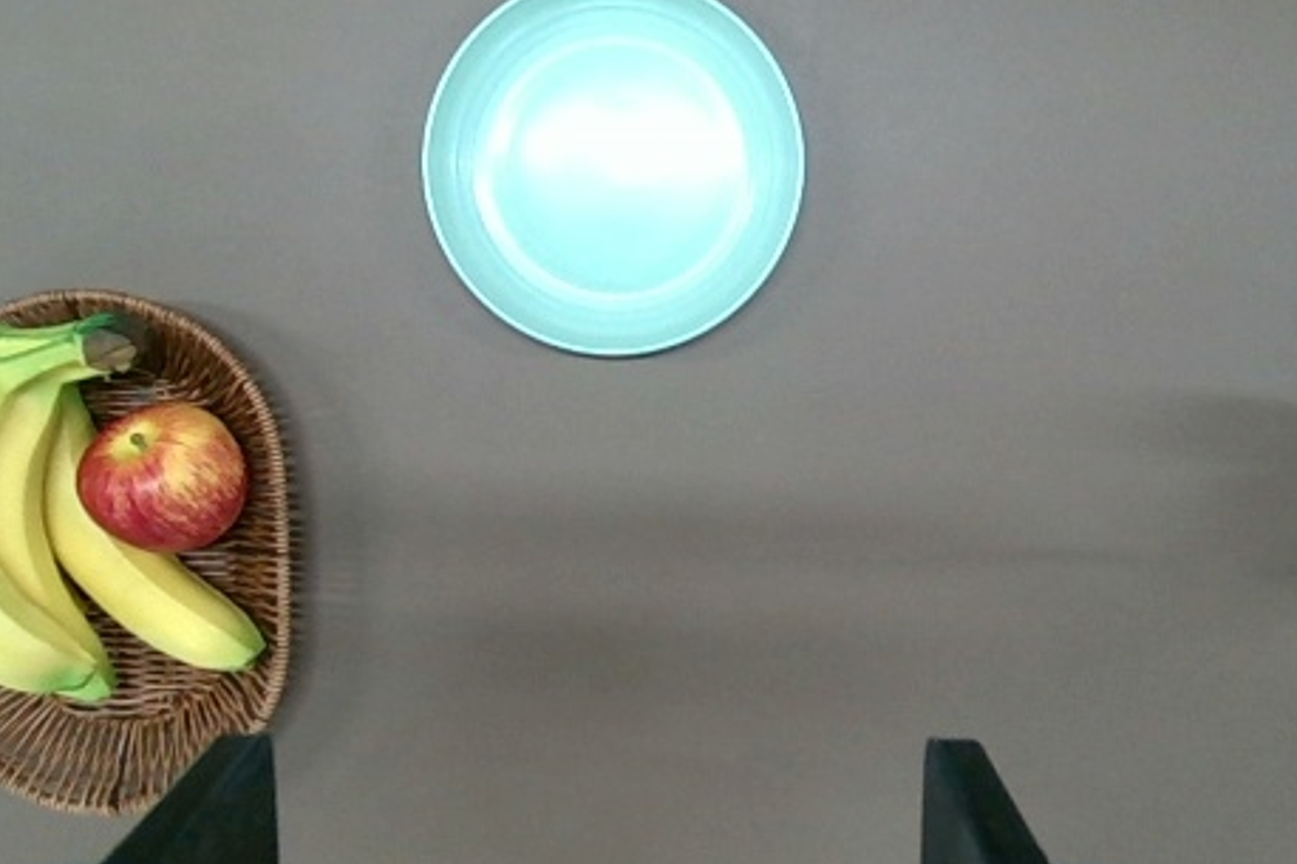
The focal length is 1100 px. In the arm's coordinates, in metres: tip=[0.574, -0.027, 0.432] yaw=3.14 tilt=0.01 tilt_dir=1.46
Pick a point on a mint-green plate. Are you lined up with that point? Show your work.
Mint-green plate: pixel (615, 165)
Going straight down, the gripper lands at: (654, 386)
Offset right in the picture: about -0.017 m
Offset up in the picture: about 0.119 m
Picture right, in the arm's axes = (cos(yaw), sin(yaw)) = (cos(3.14), sin(3.14)) = (-1.000, 0.002)
Picture up, in the arm's axes = (-sin(yaw), cos(yaw)) = (-0.002, -1.000)
Move = offset right * picture right + offset up * picture up = -0.017 * (-1.000, 0.002) + 0.119 * (-0.002, -1.000) = (0.017, -0.119) m
Target = tip + move = (0.574, -0.027) + (0.017, -0.119) = (0.591, -0.146) m
Length of the move = sqrt(0.017^2 + (-0.119)^2) = 0.120 m
Lined up (within 0.02 m)? 0.120 >= 0.02, so no
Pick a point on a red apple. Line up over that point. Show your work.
Red apple: pixel (162, 474)
Going straight down, the gripper lands at: (654, 386)
Offset right in the picture: about -0.236 m
Offset up in the picture: about -0.027 m
Picture right, in the arm's axes = (cos(yaw), sin(yaw)) = (cos(3.14), sin(3.14)) = (-1.000, 0.002)
Picture up, in the arm's axes = (-sin(yaw), cos(yaw)) = (-0.002, -1.000)
Move = offset right * picture right + offset up * picture up = -0.236 * (-1.000, 0.002) + (-0.027) * (-0.002, -1.000) = (0.236, 0.027) m
Target = tip + move = (0.574, -0.027) + (0.236, 0.027) = (0.810, 0.000) m
Length of the move = sqrt(0.236^2 + 0.027^2) = 0.238 m
Lined up before the move (within 0.02 m)? 0.238 >= 0.02, so no
